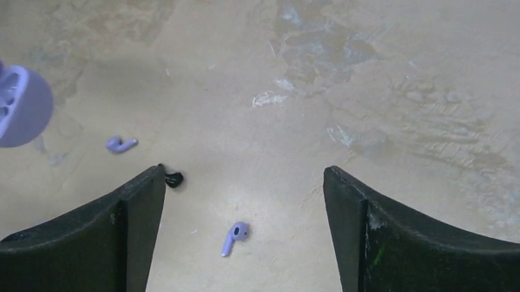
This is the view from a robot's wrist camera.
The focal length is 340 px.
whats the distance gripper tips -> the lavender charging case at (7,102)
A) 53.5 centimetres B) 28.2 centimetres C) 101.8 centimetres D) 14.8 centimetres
D
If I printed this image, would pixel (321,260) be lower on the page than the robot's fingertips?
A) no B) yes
B
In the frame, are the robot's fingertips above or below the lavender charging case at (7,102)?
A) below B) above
A
